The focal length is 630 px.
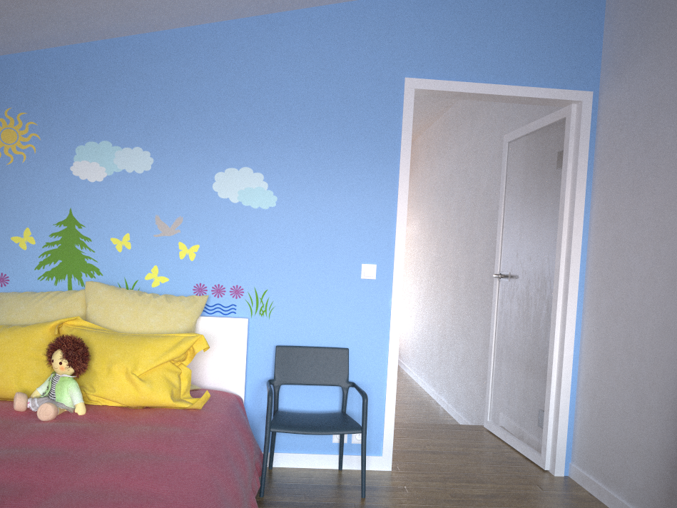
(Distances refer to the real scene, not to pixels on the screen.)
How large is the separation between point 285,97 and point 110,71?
0.91 m

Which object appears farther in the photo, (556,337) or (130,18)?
(556,337)

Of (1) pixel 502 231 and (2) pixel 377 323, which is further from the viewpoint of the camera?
(1) pixel 502 231

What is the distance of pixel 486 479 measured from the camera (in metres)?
3.37

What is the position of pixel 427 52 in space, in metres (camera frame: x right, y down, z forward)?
(0.47, -1.07, 3.45)

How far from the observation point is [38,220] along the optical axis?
3281 mm

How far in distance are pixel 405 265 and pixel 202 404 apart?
635 cm

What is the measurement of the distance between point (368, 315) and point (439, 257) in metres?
3.64

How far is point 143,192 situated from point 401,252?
4.62ft

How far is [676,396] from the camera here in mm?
2620

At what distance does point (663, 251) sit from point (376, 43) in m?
1.76

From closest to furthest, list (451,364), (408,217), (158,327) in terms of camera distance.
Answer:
1. (158,327)
2. (451,364)
3. (408,217)

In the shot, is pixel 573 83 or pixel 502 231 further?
pixel 502 231

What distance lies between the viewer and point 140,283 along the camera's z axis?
3320 millimetres

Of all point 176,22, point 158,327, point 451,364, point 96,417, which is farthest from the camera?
point 451,364

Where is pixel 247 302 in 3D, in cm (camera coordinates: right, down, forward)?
(-49, 26, 336)

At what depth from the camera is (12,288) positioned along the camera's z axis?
3.27 metres

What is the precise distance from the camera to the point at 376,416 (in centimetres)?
342

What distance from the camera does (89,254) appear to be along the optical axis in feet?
10.8

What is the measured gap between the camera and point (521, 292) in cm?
406

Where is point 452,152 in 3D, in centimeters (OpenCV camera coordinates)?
(118, -105, 664)

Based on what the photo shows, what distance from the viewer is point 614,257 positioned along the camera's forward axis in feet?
10.5

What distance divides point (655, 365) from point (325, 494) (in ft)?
5.33
